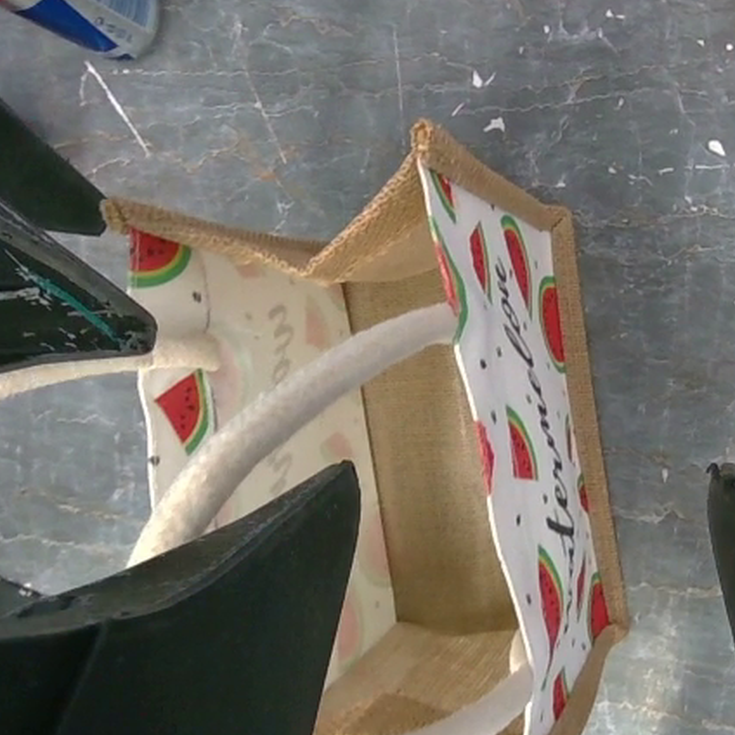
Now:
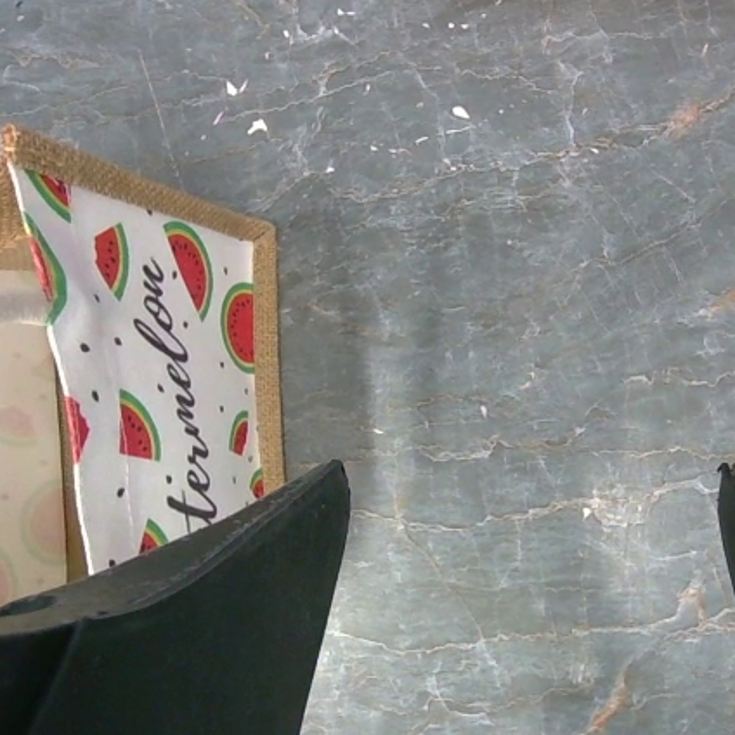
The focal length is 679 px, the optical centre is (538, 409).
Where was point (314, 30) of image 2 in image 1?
[577, 30]
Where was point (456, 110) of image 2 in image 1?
[713, 144]
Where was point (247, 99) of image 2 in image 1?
[490, 94]
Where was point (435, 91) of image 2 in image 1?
[694, 118]
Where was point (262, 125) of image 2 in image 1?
[500, 124]
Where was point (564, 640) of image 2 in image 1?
[689, 728]
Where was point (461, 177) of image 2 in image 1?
[701, 220]
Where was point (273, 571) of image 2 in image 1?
on the gripper
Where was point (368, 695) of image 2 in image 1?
hidden
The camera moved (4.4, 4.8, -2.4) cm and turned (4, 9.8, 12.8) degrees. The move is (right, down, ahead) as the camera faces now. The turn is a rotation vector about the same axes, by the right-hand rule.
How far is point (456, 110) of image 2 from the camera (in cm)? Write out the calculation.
In image 1: (713, 144)
Lens distortion: small
Corrected for the turn = (713, 144) rotated by (-4, -9.8, -12.8) degrees = (537, 184)
Shift in x = 537 - 456 = 81 px
Pixels from centre = 537 - 538 = -1 px
Depth = (focal length × move right - pixels from centre × move ahead) / shift = (679 × 4.4 - (-1) × (-2.4)) / 81 = (2987.6 - 2.4) / 81 = 2985.2 / 81 = 36.9 cm
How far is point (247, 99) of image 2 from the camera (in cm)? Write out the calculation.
In image 1: (490, 94)
Lens distortion: small
Corrected for the turn = (490, 94) rotated by (-4, -9.8, -12.8) degrees = (310, 171)
Shift in y = 171 - 99 = 72 px
Pixels from centre = 171 - 409 = -238 px
Depth = (focal length × move down - pixels from centre × move ahead) / shift = (679 × 4.8 - (-238) × (-2.4)) / 72 = (3259.2 - 571.2) / 72 = 2688 / 72 = 37.3 cm
